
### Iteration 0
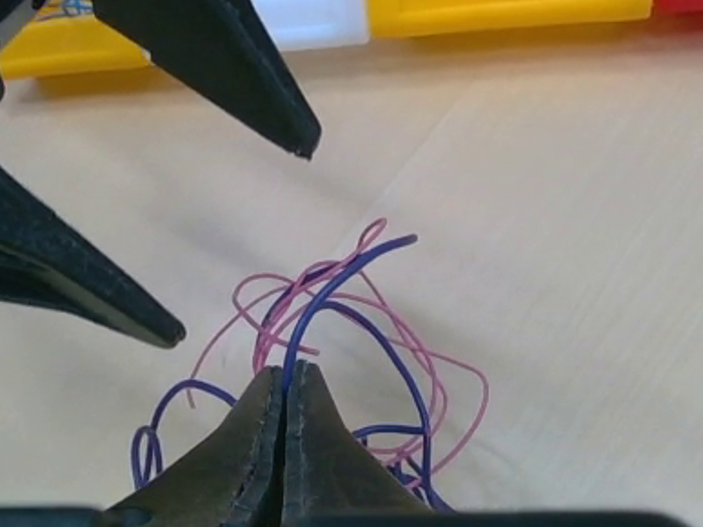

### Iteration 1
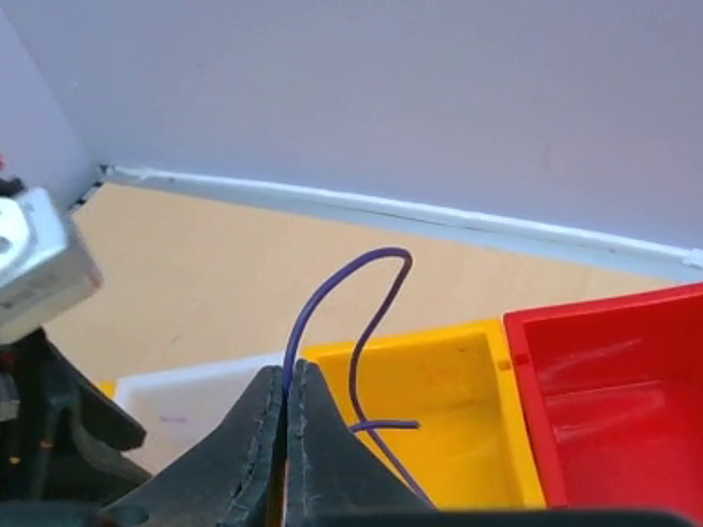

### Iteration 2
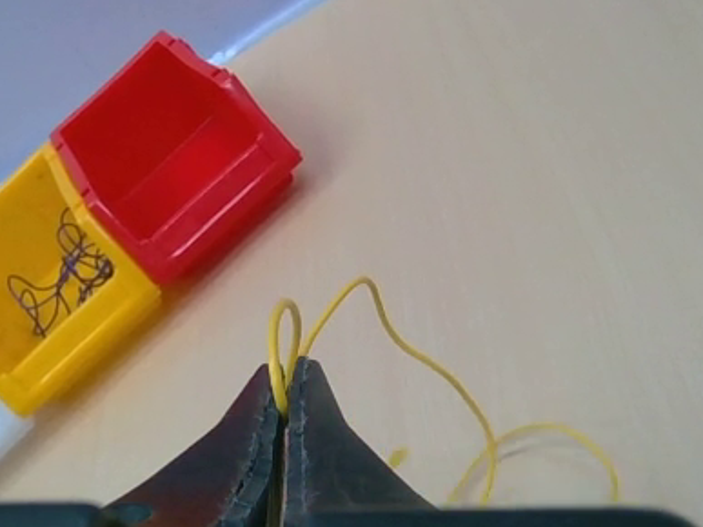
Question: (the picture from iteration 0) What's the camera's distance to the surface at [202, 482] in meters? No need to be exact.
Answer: Close to 0.08 m.

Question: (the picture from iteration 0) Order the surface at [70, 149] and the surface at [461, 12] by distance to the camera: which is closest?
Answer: Pretty sure it's the surface at [461, 12].

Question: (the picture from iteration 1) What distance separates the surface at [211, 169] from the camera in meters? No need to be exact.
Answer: Its depth is about 0.73 m.

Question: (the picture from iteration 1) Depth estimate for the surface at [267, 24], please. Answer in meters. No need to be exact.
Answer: About 0.56 m from the camera.

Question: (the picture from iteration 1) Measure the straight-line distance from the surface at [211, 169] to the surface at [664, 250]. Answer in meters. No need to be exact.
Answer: I'd say 0.43 m.

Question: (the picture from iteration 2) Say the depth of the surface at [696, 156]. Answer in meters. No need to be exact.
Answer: 0.33 m, roughly.

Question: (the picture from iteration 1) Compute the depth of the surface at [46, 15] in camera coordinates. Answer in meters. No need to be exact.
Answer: Somewhere near 0.67 m.

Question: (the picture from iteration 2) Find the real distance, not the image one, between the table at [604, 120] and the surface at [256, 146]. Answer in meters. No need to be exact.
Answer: I get 0.20 m.

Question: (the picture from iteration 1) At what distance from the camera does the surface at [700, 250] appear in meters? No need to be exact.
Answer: Depth: 0.52 m.

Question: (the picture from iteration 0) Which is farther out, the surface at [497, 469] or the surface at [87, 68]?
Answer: That would be the surface at [87, 68].

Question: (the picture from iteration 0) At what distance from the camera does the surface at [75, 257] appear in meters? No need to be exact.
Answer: About 0.15 m.

